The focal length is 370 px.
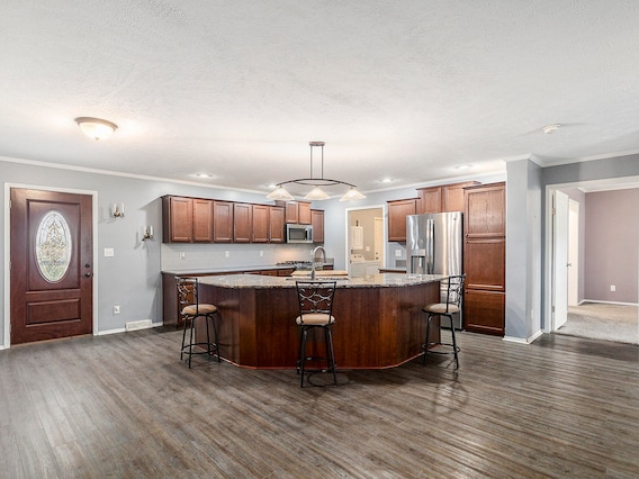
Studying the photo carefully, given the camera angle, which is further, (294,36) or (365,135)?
(365,135)

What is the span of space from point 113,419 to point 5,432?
688mm

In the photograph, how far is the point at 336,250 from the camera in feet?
27.5

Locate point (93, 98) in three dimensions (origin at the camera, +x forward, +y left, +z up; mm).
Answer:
(2872, 1770, 1107)

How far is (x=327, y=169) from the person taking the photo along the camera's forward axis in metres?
5.62

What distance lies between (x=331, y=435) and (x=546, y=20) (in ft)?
9.01

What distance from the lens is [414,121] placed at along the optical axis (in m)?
3.52

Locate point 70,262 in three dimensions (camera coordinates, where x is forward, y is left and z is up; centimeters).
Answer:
(517, 352, -33)

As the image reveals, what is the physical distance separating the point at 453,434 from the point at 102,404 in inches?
107

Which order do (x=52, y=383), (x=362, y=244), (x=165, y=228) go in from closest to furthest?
(x=52, y=383), (x=165, y=228), (x=362, y=244)

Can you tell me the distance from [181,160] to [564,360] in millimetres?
5207

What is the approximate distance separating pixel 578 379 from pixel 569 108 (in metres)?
2.49

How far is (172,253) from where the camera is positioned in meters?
6.28

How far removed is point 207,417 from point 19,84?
2.77m

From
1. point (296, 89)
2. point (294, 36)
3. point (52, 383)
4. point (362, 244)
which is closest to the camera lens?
point (294, 36)

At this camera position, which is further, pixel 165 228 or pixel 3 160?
pixel 165 228

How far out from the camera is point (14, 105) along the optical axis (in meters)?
2.96

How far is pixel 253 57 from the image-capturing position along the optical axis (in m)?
2.31

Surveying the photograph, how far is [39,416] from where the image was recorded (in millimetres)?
2773

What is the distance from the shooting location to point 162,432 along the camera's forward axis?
2547 millimetres

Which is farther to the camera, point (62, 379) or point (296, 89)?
point (62, 379)

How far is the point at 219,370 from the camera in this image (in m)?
3.83

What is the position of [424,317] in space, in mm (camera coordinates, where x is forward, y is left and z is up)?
(4502, -1257, -938)
